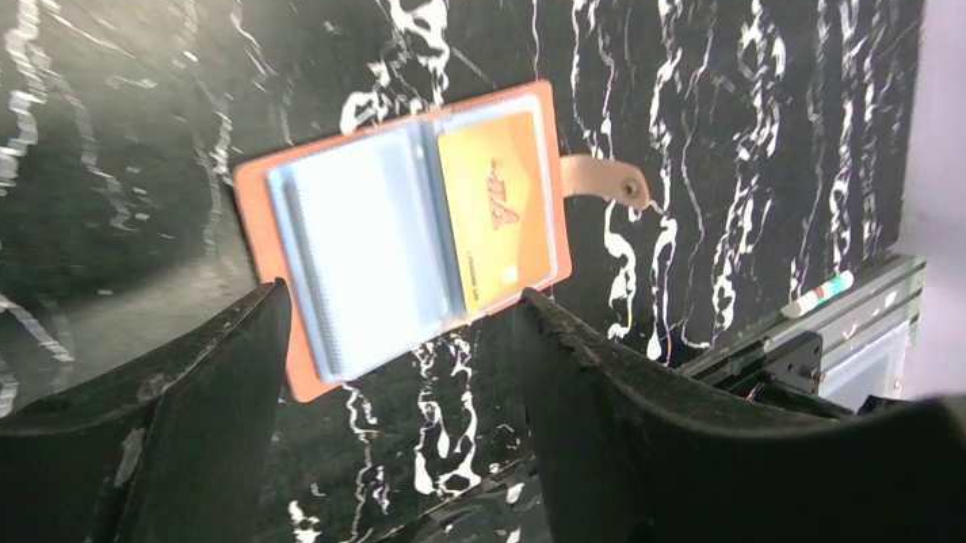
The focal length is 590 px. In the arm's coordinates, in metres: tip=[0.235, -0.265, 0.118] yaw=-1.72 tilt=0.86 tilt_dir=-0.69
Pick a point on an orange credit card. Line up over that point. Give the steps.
Orange credit card: at (491, 150)
Going straight down, the gripper lands at: (277, 239)
Error right in the picture ≈ 0.098 m
Error up in the picture ≈ 0.033 m
Picture right, in the arm's axes = (cos(yaw), sin(yaw)) = (cos(-1.72), sin(-1.72)) = (-0.149, -0.989)
Picture up, in the arm's axes = (-sin(yaw), cos(yaw)) = (0.989, -0.149)
Move = error right × picture right + error up × picture up = 0.098 × (-0.149, -0.989) + 0.033 × (0.989, -0.149) = (0.018, -0.102) m
Goal = tip + move = (0.235, -0.265) + (0.018, -0.102) = (0.253, -0.367) m
Length of the move = √(0.018² + (-0.102)²) = 0.104 m
Lined up before moving (within 0.02 m)? 0.104 ≥ 0.02, so no
